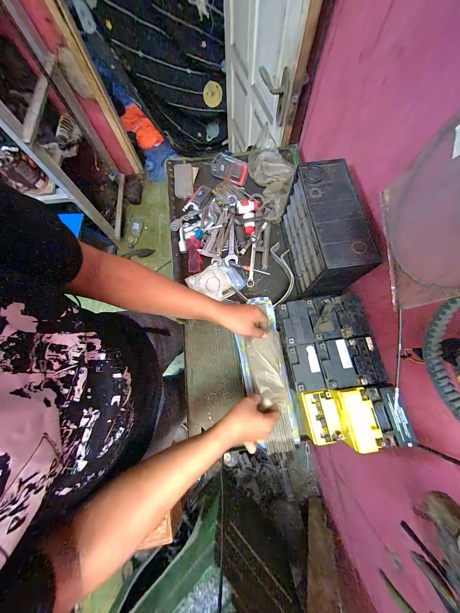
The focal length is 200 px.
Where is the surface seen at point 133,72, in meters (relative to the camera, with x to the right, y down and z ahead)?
(-0.587, -1.431, 1.215)

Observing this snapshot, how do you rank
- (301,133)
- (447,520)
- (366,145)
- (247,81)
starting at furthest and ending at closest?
(247,81), (301,133), (366,145), (447,520)

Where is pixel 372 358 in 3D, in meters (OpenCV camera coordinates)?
(0.338, 0.123, 0.470)

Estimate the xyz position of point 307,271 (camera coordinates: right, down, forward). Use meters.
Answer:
(0.210, -0.094, 0.542)

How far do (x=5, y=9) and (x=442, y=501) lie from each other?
1947 millimetres

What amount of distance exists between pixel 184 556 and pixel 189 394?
2.197 feet

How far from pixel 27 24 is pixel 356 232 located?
1.688 m

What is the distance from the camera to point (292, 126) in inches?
29.58

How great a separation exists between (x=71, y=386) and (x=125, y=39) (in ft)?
6.226

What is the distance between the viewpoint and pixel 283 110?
0.712 meters

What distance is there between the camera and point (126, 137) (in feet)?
5.047

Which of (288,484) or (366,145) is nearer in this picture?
(366,145)

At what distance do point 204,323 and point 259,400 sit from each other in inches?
11.03

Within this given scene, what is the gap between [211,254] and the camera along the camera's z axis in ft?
2.121

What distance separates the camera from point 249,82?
2.796ft

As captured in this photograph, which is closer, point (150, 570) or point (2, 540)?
point (2, 540)

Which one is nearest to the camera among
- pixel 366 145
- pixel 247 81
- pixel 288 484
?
pixel 366 145

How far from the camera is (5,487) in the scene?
16.8cm

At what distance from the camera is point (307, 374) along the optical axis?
1.609 feet

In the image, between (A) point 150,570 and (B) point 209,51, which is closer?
(A) point 150,570

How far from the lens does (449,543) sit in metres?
0.249

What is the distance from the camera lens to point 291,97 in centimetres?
65.5

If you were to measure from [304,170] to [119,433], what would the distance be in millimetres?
675
